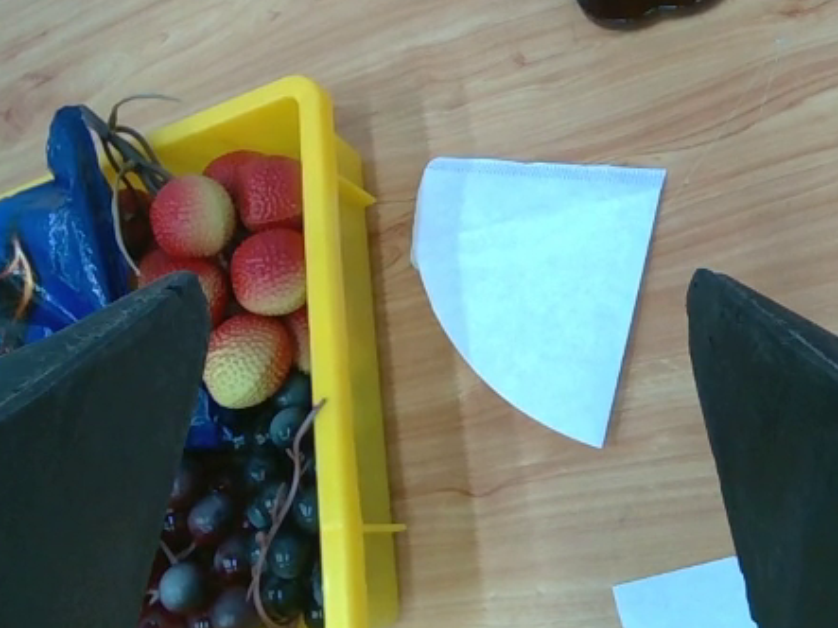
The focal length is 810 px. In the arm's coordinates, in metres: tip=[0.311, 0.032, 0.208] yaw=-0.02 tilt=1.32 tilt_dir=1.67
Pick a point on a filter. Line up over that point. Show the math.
Filter: at (534, 265)
Going straight down, the gripper lands at: (657, 428)
Offset right in the image ≈ -0.042 m
Offset up in the image ≈ 0.068 m
Image right, in the arm's axes = (cos(yaw), sin(yaw)) = (cos(-0.02), sin(-0.02)) = (1.000, -0.020)
Image up, in the arm's axes = (-sin(yaw), cos(yaw)) = (0.020, 1.000)
Move = offset right × image right + offset up × image up = -0.042 × (1.000, -0.020) + 0.068 × (0.020, 1.000) = (-0.041, 0.069) m
New position = tip + move = (0.311, 0.032) + (-0.041, 0.069) = (0.270, 0.101) m
Distance to move = √((-0.041)² + 0.069²) = 0.080 m
Lined up already (within 0.02 m)? 0.080 ≥ 0.02, so no
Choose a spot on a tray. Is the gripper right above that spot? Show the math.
Tray: at (339, 311)
Going straight down, the gripper lands at: (657, 428)
Offset right in the image ≈ -0.109 m
Offset up in the image ≈ 0.045 m
Image right, in the arm's axes = (cos(yaw), sin(yaw)) = (cos(-0.02), sin(-0.02)) = (1.000, -0.020)
Image up, in the arm's axes = (-sin(yaw), cos(yaw)) = (0.020, 1.000)
Move = offset right × image right + offset up × image up = -0.109 × (1.000, -0.020) + 0.045 × (0.020, 1.000) = (-0.108, 0.047) m
New position = tip + move = (0.311, 0.032) + (-0.108, 0.047) = (0.203, 0.079) m
Distance to move = √((-0.108)² + 0.047²) = 0.118 m
Lined up (within 0.02 m)? 0.118 ≥ 0.02, so no
